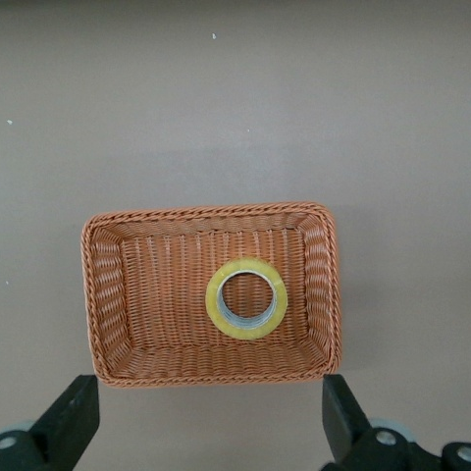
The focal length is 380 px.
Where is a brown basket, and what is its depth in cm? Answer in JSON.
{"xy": [150, 262], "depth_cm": 56.7}
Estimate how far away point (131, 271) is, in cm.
56.8
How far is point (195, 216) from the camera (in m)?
0.504
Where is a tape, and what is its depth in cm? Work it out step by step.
Pixel: (239, 328)
Edge pixels: (205, 298), (287, 298)
Apparent size = 287 - 205 = 82 px
Real size: about 11.1 cm
Depth = focal length * real size / apparent size = 380 * 11.1 / 82 = 51.4 cm
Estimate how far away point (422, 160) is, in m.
0.551
